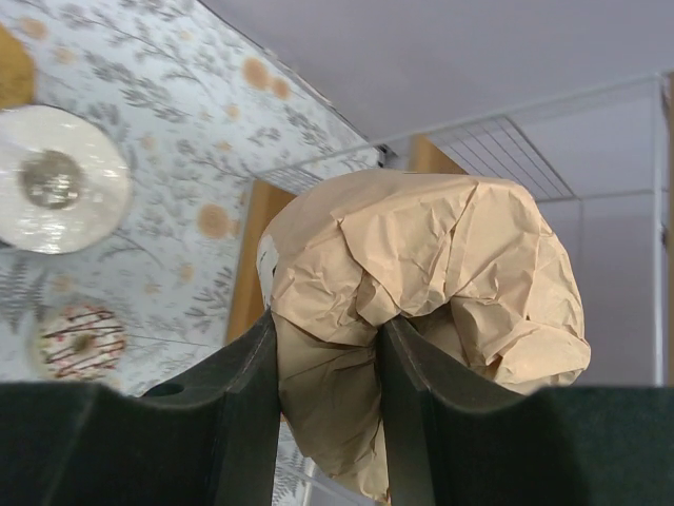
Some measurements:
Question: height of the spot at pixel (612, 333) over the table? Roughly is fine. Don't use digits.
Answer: three hundred thirty-nine millimetres

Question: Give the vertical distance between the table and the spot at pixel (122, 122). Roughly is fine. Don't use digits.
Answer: zero millimetres

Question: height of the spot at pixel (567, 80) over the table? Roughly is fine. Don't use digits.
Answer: two hundred ninety-two millimetres

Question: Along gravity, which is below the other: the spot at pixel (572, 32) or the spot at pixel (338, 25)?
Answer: the spot at pixel (338, 25)

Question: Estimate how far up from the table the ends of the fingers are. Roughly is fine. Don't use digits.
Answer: three hundred twenty-seven millimetres

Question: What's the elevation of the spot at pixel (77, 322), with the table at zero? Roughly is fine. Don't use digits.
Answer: thirty millimetres

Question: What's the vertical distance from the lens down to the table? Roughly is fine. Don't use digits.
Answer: four hundred thirty-two millimetres

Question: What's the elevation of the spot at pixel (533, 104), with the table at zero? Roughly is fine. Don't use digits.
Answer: two hundred forty-five millimetres

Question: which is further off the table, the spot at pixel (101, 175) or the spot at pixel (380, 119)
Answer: the spot at pixel (101, 175)

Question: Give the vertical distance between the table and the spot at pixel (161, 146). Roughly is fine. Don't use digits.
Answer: zero millimetres

